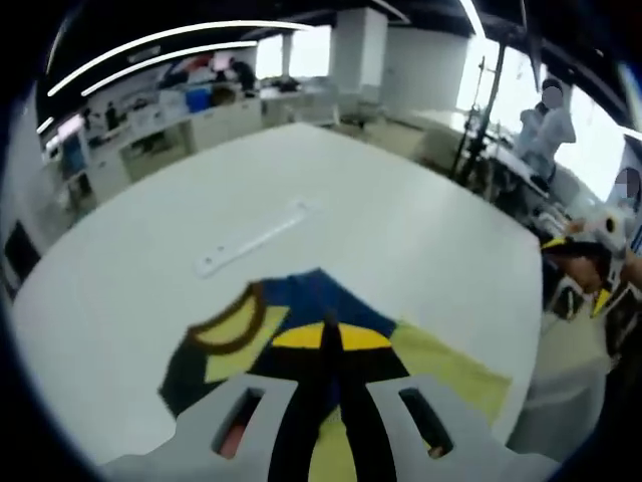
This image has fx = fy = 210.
What distance is the spot at pixel (505, 206) from the camera at, in feet? Use a full sentence.
Answer:
Looking through the camera, the spot at pixel (505, 206) is about 5.4 feet away.
How far is the spot at pixel (428, 171) from me, looking through this camera, in feet? Use a full sentence.
Answer:
The spot at pixel (428, 171) has a depth from the camera of 2.2 feet.
Out of the spot at pixel (413, 98) and the spot at pixel (213, 384), which is closer in? Use a full sentence.
Answer:
Of the spot at pixel (413, 98) and the spot at pixel (213, 384), the lower depth value goes to the spot at pixel (213, 384).
